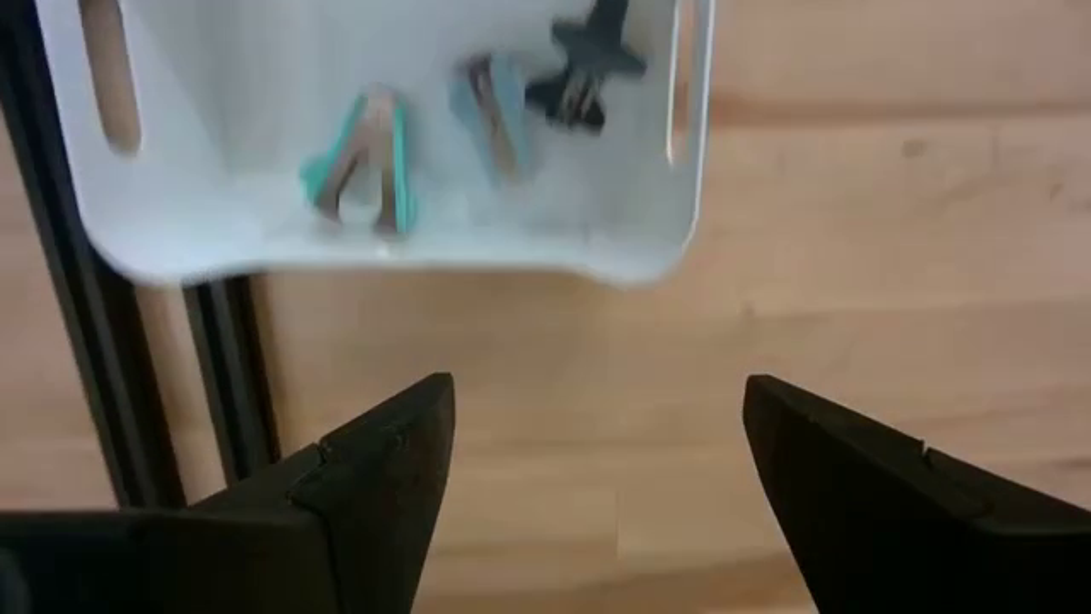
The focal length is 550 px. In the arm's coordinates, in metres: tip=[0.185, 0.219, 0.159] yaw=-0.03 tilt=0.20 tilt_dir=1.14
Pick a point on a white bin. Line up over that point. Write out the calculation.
White bin: pixel (251, 67)
Where the gripper would land: (546, 297)
Error right in the image: about -0.128 m
Error up in the image: about 0.104 m
Image right, in the arm's axes = (cos(yaw), sin(yaw)) = (cos(-0.03), sin(-0.03)) = (1.000, -0.030)
Image up, in the arm's axes = (-sin(yaw), cos(yaw)) = (0.030, 1.000)
Move = error right * image right + error up * image up = -0.128 * (1.000, -0.030) + 0.104 * (0.030, 1.000) = (-0.125, 0.108) m
Target = tip + move = (0.185, 0.219) + (-0.125, 0.108) = (0.060, 0.327) m
Length of the move = sqrt((-0.125)^2 + 0.108^2) = 0.165 m
Already lined up (within 0.02 m)? 0.165 >= 0.02, so no
